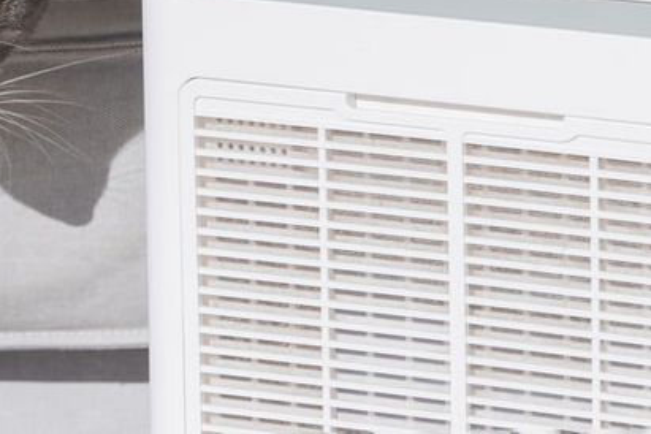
A ruler laid along the air purifier handle slot would read about ten centimetres.
A straight line from the gray trim strip at 556,7 to the air purifier handle slot at 444,110 would be seven centimetres long.
